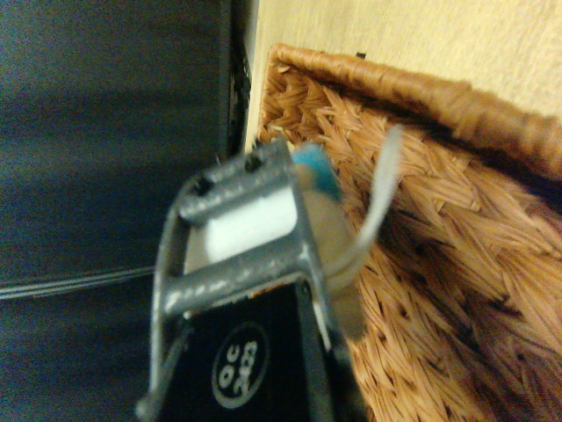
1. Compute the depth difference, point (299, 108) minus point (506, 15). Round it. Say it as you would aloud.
twelve centimetres
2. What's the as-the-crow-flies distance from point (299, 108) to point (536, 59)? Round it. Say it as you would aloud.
fifteen centimetres
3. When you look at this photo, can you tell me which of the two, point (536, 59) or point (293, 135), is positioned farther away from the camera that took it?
point (293, 135)
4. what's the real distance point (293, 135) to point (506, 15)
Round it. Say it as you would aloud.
sixteen centimetres
